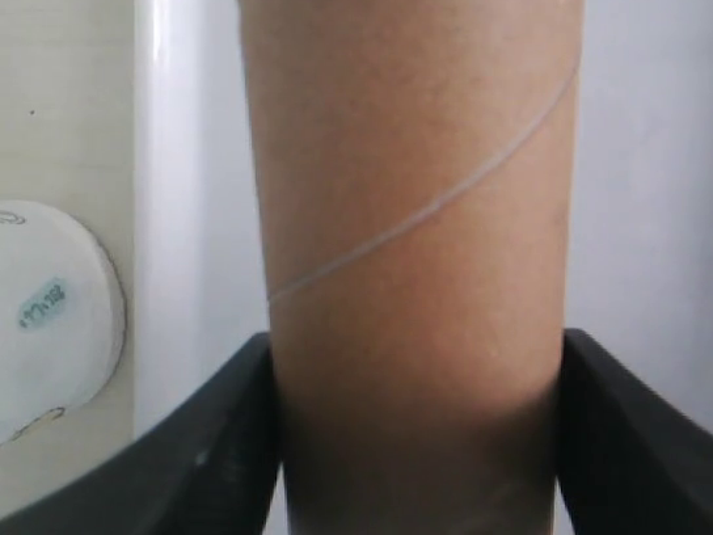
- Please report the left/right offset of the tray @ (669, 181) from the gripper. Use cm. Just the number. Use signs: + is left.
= -6.7
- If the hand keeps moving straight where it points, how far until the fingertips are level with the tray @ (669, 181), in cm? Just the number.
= 5.9
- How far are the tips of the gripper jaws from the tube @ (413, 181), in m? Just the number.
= 0.054
